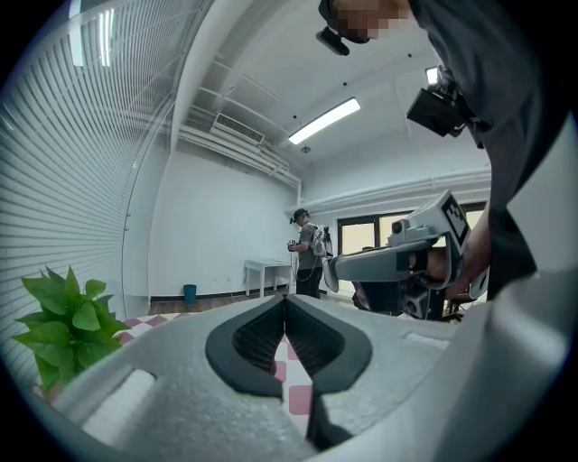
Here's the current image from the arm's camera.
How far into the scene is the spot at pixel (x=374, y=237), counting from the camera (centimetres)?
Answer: I'd estimate 263.5 centimetres.
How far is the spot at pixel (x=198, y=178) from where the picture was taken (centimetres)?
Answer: About 216.7 centimetres from the camera.
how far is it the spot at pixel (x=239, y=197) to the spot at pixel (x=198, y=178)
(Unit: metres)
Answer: About 0.905 metres.
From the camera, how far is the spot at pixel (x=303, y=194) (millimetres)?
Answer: Roughly 3702 millimetres.
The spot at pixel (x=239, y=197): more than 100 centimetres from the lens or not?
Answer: yes
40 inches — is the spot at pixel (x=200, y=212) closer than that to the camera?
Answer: no
